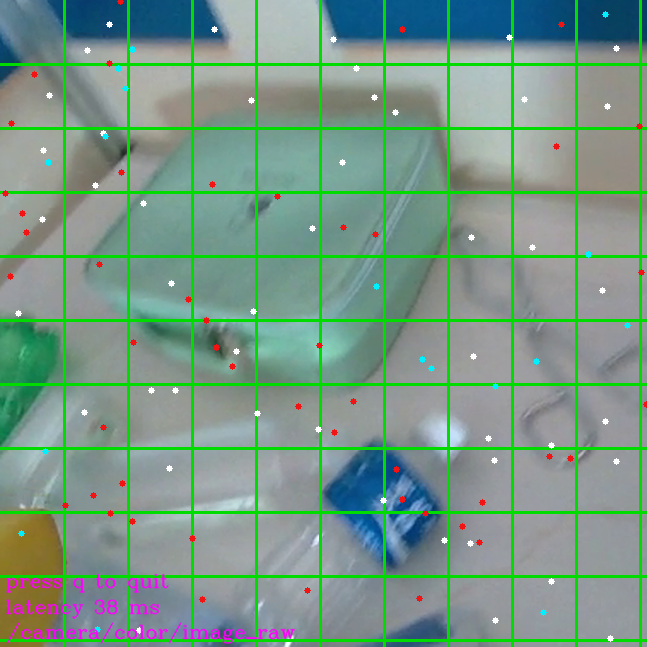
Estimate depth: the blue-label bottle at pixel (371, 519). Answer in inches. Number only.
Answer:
14.5
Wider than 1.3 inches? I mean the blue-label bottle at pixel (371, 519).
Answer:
yes
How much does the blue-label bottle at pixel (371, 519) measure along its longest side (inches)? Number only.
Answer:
6.4
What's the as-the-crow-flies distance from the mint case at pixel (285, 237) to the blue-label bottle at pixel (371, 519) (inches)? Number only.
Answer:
8.7
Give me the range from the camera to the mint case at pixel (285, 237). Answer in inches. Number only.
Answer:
19.5
